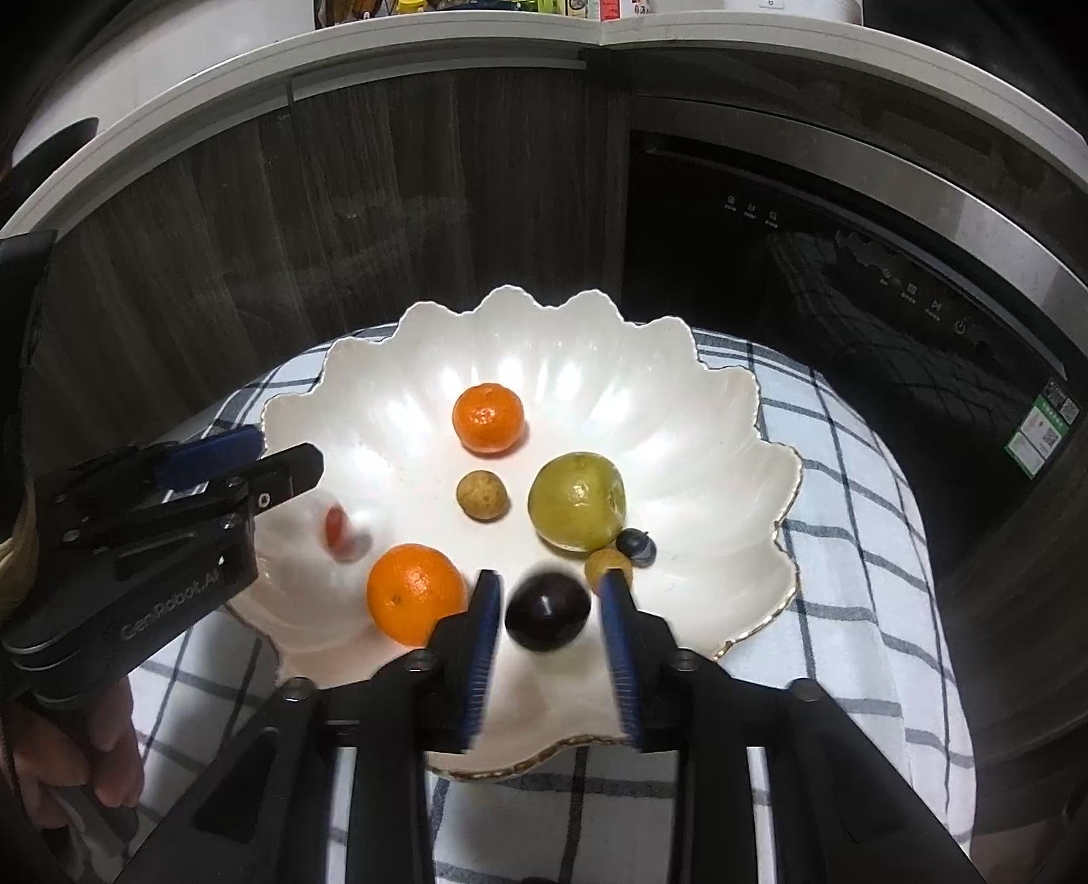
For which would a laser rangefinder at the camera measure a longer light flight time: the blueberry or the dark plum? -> The blueberry
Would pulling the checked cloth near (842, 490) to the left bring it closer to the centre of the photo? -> Yes
